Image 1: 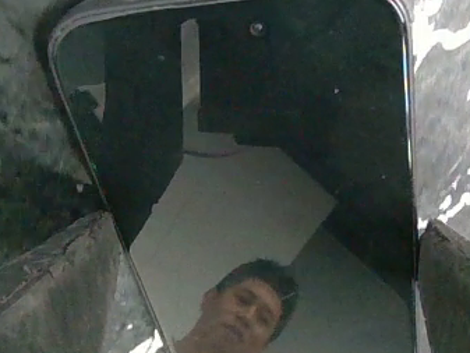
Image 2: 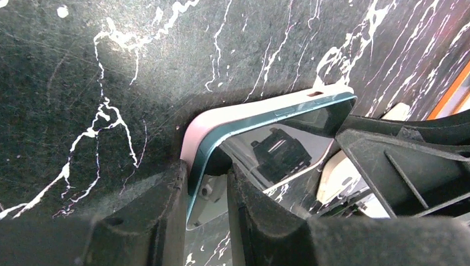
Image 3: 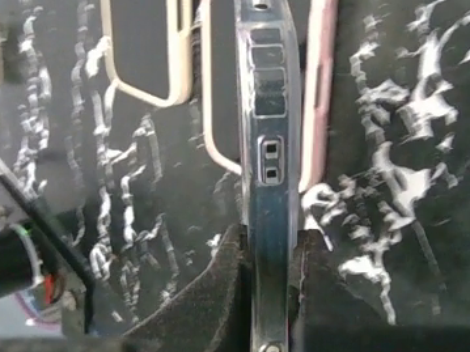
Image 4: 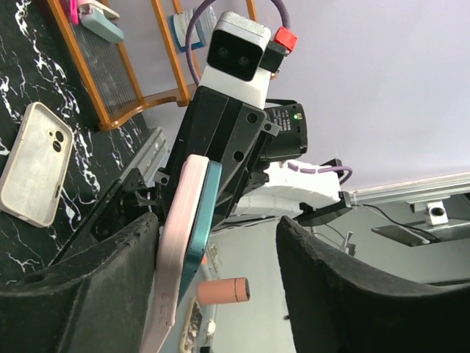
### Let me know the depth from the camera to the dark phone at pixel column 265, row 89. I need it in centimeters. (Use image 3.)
10.9

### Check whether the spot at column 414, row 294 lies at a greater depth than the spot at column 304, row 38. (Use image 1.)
Yes

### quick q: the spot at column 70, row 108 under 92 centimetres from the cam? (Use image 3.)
Yes

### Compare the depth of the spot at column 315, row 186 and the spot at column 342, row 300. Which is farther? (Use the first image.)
spot at column 342, row 300

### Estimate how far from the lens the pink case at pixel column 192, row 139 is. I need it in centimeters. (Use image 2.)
13.8

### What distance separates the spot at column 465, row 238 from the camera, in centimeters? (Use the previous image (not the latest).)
21.3

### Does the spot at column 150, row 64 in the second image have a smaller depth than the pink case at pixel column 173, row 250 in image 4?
Yes

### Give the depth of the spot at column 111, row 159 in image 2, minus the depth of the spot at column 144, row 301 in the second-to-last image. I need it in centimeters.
-32.2

